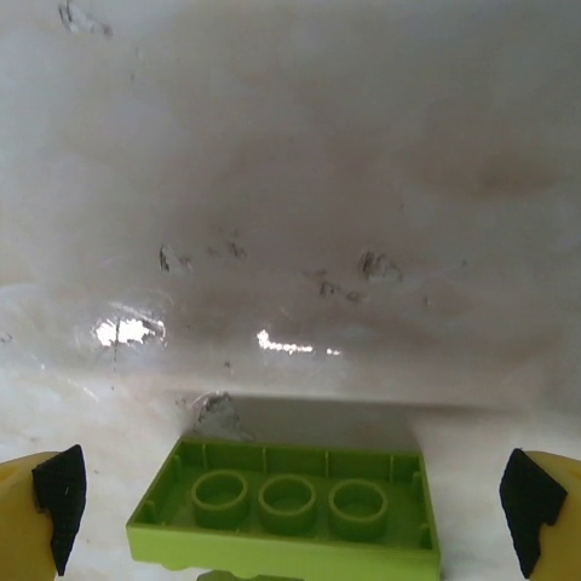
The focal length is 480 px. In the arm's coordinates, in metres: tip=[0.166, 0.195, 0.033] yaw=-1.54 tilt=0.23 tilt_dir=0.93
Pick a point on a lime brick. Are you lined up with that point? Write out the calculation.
Lime brick: at (288, 515)
Where the gripper would land: (309, 405)
Offset right in the image ≈ 0.000 m
Offset up in the image ≈ -0.013 m
Image right, in the arm's axes = (cos(yaw), sin(yaw)) = (cos(-1.54), sin(-1.54)) = (0.031, -1.000)
Image up, in the arm's axes = (-sin(yaw), cos(yaw)) = (1.000, 0.031)
Move = offset right * image right + offset up * image up = 0.000 * (0.031, -1.000) + (-0.013) * (1.000, 0.031) = (-0.013, 0.000) m
Goal = tip + move = (0.166, 0.195) + (-0.013, 0.000) = (0.153, 0.195) m
Length of the move = sqrt((-0.013)^2 + 0.000^2) = 0.013 m
Lined up (within 0.02 m)? 0.013 < 0.02, so yes
